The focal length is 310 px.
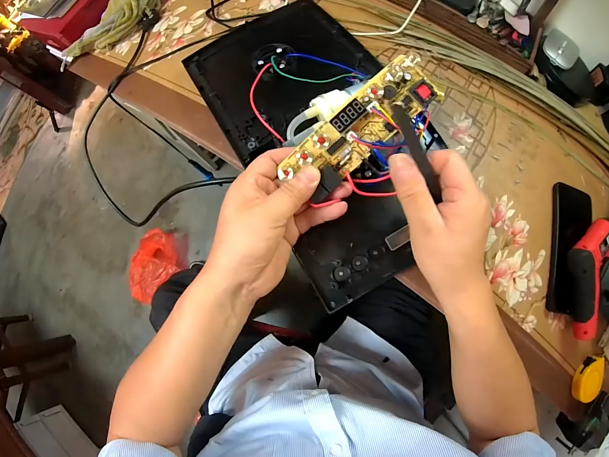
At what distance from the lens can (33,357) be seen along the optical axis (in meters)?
1.12

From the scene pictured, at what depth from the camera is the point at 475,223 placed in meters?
0.20

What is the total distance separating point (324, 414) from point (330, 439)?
28 millimetres

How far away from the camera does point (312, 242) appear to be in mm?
309

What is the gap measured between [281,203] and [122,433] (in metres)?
0.27

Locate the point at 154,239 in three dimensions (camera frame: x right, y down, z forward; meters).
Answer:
(-0.547, 0.029, 1.048)

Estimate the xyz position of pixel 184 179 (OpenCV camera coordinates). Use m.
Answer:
(-0.463, -0.199, 1.144)

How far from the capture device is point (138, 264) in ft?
3.40

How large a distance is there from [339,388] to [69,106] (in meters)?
1.75

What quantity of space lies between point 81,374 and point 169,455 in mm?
1284

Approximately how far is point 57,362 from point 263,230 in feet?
5.24

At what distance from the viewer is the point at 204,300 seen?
22.8 centimetres

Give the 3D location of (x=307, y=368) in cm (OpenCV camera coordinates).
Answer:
(0.5, 17.9, 37.3)

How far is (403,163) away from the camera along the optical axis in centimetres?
20.8

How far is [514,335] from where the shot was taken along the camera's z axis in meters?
0.30

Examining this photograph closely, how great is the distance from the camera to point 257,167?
257mm

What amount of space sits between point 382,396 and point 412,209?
275mm

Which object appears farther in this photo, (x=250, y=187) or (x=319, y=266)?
(x=319, y=266)

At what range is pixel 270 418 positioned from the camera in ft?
0.91

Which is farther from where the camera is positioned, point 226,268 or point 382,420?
point 382,420
